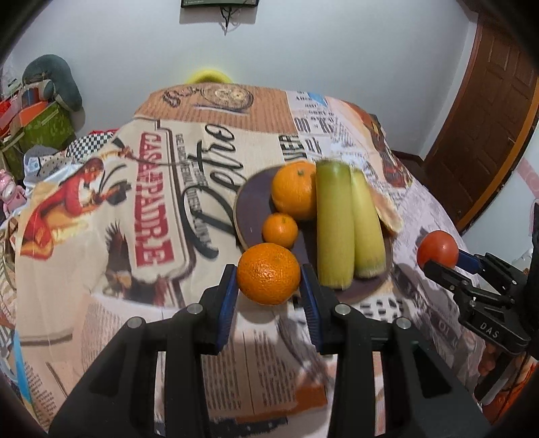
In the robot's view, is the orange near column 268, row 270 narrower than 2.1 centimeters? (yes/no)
no

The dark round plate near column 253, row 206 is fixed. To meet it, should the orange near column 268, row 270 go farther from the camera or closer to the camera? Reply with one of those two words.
farther

